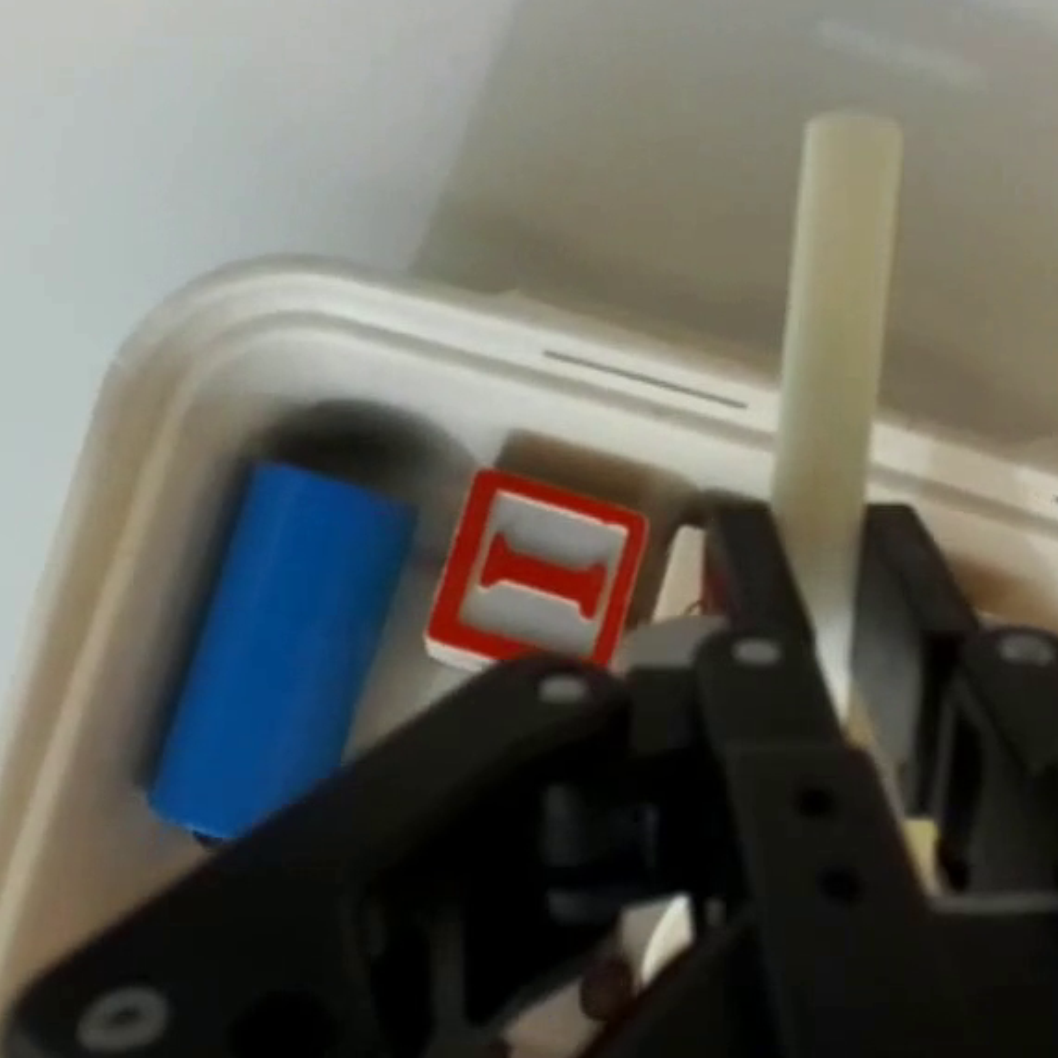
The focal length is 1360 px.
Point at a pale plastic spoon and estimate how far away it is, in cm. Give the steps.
Pixel: (838, 265)
Edge pixels: (777, 409), (873, 418)
Span in the image = √((873 − 777)² + (418 − 409)²) = 96 px
Real span ≈ 1.2 cm
Depth = focal length × real span ÷ span in the image = 1360 × 1.2 ÷ 96 = 17.0 cm
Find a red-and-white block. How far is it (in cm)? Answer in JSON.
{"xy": [536, 571], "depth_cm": 22.3}
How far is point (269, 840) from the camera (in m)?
0.101
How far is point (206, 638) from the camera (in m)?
0.223
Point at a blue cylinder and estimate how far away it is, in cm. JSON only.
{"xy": [286, 643], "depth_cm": 22.0}
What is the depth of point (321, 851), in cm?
9.9
